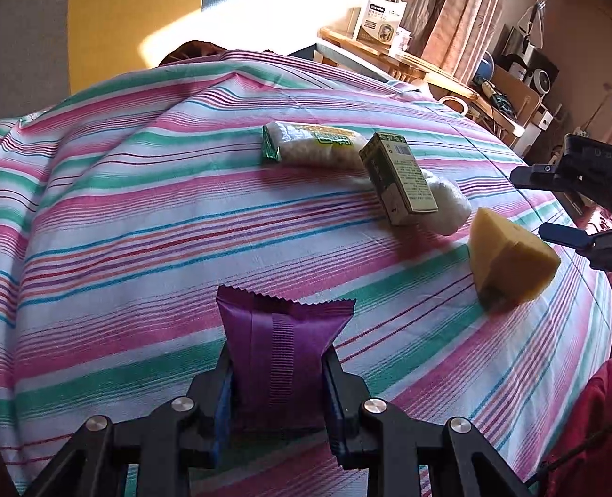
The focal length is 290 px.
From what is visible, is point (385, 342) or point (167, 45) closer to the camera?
point (385, 342)

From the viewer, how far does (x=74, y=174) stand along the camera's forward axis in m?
0.163

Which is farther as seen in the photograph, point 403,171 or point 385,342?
point 403,171

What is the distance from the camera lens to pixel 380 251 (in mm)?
194

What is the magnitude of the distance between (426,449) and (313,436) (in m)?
0.061

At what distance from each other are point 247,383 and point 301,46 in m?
1.000

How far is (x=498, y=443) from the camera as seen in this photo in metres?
0.116

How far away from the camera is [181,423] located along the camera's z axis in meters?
0.061

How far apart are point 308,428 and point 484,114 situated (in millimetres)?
1877

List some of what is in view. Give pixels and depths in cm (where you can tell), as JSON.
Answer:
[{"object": "white plastic ball", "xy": [446, 204], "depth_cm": 20.9}, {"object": "green box", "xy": [399, 178], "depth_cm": 19.7}, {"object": "striped cloth", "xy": [128, 246], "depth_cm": 14.0}, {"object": "purple snack packet", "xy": [279, 350], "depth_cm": 9.3}, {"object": "green-ended clear packet", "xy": [312, 145]}, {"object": "sponge", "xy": [510, 260], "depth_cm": 17.5}]

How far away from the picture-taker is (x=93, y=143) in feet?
0.636

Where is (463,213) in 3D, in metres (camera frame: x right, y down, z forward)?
(0.127, -0.030, 0.208)

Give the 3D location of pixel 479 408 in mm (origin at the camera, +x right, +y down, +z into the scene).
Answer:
(108, 92, 132)

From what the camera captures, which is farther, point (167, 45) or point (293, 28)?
point (293, 28)

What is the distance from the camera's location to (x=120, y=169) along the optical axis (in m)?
0.172

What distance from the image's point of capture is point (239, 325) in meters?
0.095

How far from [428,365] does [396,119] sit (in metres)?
0.357

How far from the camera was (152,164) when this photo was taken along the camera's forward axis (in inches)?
7.48
